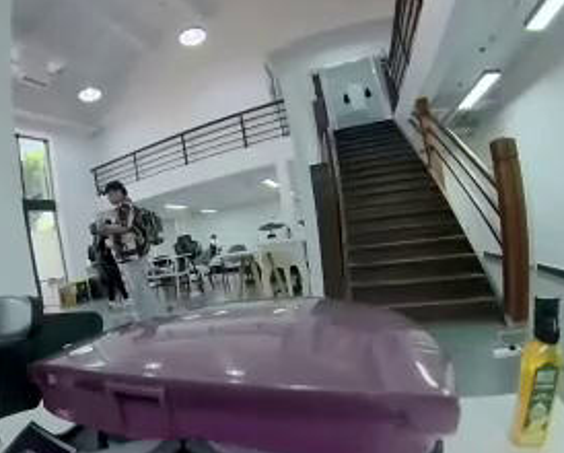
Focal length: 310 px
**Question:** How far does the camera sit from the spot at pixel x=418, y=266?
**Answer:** Approximately 2.87 metres

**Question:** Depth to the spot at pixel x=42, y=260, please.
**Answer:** Approximately 5.90 metres

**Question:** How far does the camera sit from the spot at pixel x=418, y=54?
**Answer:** Approximately 3.47 metres

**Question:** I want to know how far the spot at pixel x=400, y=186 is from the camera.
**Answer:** Approximately 4.06 metres

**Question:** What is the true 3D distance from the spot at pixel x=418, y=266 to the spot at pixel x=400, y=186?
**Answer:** Approximately 1.48 metres

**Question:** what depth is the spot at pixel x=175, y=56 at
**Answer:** Approximately 7.04 metres

